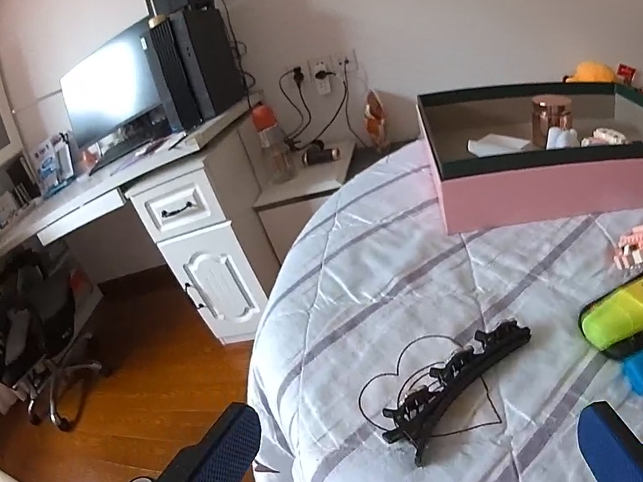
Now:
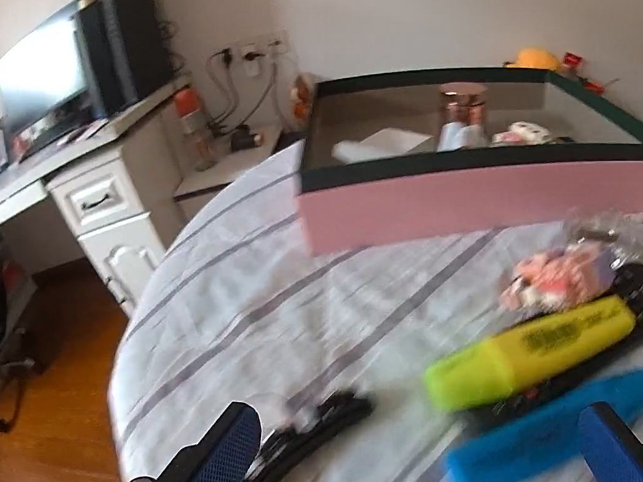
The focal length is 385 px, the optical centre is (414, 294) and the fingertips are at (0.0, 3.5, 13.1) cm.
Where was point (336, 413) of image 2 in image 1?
[503, 340]
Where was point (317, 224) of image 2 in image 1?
[452, 208]
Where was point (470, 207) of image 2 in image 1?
[574, 195]
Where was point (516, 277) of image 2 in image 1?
[623, 244]
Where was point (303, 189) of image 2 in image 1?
[443, 177]
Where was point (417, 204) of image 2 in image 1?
[532, 192]
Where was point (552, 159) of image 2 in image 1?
[636, 156]
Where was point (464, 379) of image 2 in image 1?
[612, 310]
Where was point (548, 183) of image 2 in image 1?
[633, 176]
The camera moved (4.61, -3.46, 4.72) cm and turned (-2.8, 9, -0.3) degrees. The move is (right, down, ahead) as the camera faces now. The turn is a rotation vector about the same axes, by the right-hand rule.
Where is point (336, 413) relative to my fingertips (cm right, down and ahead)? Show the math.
In image 1: (503, 340)
Lens distortion: small
Corrected for the turn = (503, 340) rotated by (2.8, -9, 0.3) degrees = (441, 320)
Disparity in x = 441 - 336 = 105 px
Pixels from centre = 441 - 414 = 27 px
Depth = (focal length * move right - pixels from centre * move ahead) / disparity = (385 * 4.61 - 27 * 4.72) / 105 = (1774.85 - 127.44) / 105 = 1647.41 / 105 = 15.7 cm
Right of the camera ~ -3.3 cm
Down from the camera ~ 5.0 cm
From the fingertips = (right, down, depth) - fingertips = (-3.3, 5.0, 15.7) - (0.0, 3.5, 13.1) = (-3.3, 1.5, 2.6) cm
Between the fingers? no
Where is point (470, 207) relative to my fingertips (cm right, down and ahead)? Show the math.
In image 1: (574, 195)
Lens distortion: too large to triangulate
Estimated depth ~ 23.7 cm
Right of the camera ~ 3.5 cm
Down from the camera ~ -5.5 cm
From the fingertips = (right, down, depth) - fingertips = (3.5, -5.5, 23.7) - (0.0, 3.5, 13.1) = (3.5, -9.0, 10.6) cm
Between the fingers? no
